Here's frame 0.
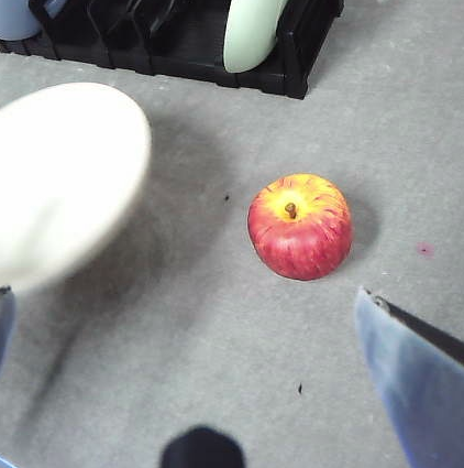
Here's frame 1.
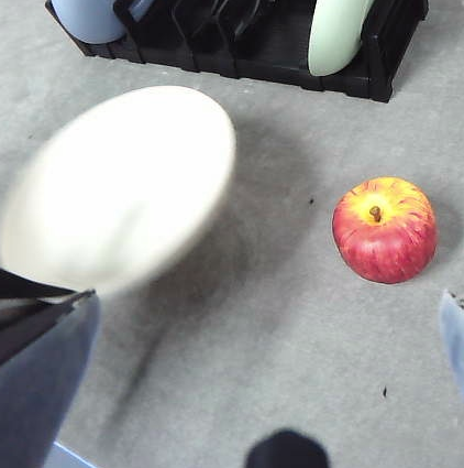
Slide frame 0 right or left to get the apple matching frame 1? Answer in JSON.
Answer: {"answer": "right"}
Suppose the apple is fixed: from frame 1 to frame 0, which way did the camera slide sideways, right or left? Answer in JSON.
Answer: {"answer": "right"}
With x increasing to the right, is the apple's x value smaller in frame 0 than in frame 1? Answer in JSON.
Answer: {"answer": "yes"}
